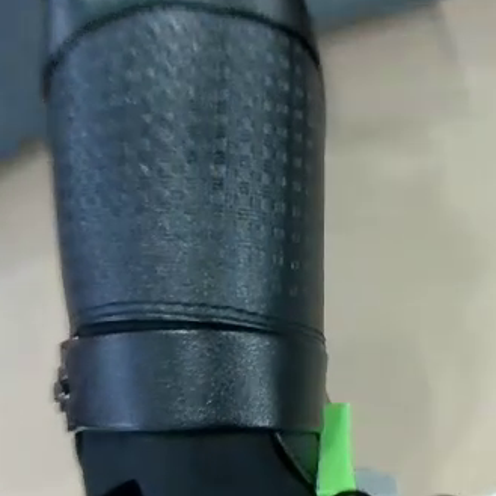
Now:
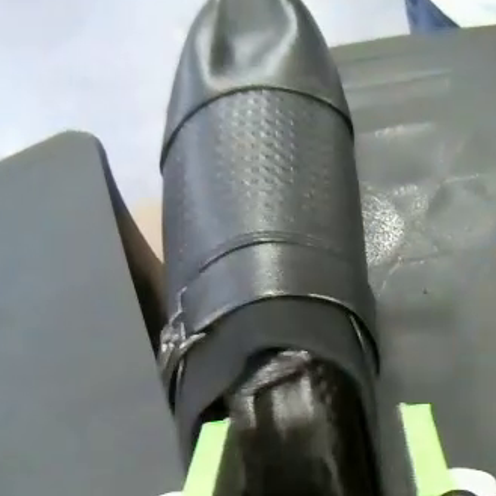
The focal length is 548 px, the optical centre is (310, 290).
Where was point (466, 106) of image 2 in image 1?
out of view
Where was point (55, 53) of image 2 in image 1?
out of view
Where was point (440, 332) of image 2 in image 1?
out of view
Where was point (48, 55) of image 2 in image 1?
out of view
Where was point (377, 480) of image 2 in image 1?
on the gripper
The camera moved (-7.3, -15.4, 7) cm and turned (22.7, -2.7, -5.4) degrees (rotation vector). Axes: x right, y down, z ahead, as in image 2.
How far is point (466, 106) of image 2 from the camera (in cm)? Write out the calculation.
Match in image 1: out of view, so can't triangulate
Estimated depth ≈ 24.7 cm
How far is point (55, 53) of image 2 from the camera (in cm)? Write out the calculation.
Match in image 1: out of view, so can't triangulate
Estimated depth ≈ 139.2 cm
